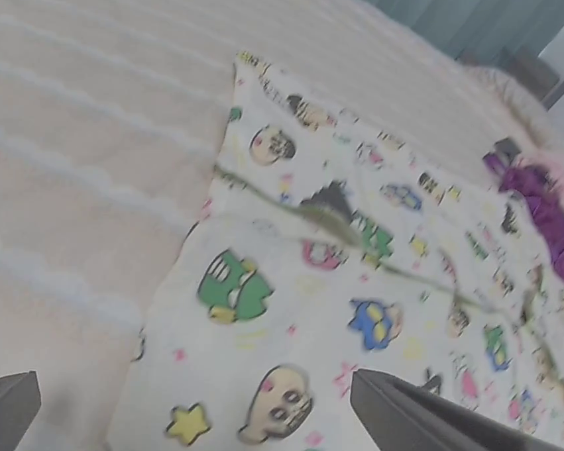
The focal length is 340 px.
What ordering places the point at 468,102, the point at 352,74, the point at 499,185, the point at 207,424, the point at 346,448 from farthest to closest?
the point at 468,102, the point at 499,185, the point at 352,74, the point at 346,448, the point at 207,424

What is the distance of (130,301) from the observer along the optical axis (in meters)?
0.175

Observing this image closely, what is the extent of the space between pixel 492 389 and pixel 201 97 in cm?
38.9

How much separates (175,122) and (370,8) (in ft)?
3.725

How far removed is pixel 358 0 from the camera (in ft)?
3.605

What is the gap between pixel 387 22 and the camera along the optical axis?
108.4 centimetres

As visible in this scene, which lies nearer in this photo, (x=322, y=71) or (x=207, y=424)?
(x=207, y=424)

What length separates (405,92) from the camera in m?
0.651

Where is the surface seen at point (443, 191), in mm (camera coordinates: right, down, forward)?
(209, -42, 441)

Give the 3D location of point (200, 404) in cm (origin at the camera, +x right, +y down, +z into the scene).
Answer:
(-3.8, 9.3, 16.3)

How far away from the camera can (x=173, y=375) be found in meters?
0.164

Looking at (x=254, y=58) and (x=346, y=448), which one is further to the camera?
(x=254, y=58)

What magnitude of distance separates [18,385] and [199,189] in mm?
189

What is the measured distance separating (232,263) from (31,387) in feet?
0.472

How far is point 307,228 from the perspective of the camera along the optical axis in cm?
27.7

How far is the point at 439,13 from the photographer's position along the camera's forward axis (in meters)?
1.406

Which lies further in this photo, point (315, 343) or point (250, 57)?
point (250, 57)

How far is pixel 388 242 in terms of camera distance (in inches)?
12.37

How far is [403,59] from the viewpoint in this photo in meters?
0.826

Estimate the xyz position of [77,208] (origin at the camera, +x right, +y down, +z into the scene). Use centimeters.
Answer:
(-12.4, -1.0, 18.7)

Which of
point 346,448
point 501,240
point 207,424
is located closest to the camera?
point 207,424

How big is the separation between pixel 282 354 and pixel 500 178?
0.629m

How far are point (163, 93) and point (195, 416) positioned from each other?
0.871ft
